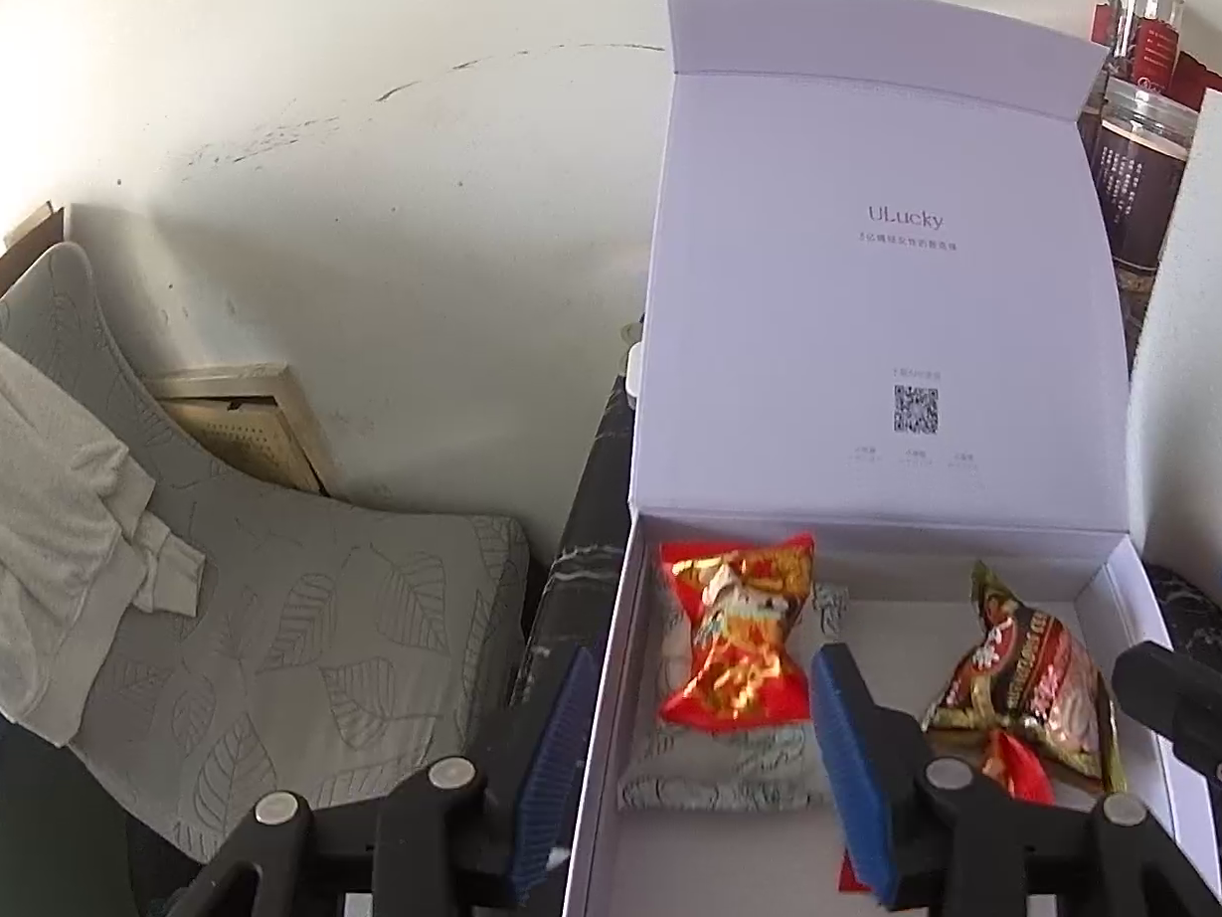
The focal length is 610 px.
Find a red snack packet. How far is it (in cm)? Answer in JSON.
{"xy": [741, 600], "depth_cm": 19.3}
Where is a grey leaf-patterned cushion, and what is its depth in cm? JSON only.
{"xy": [343, 649], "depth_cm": 55.5}
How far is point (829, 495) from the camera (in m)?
0.236
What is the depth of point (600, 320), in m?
0.510
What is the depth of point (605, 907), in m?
0.178
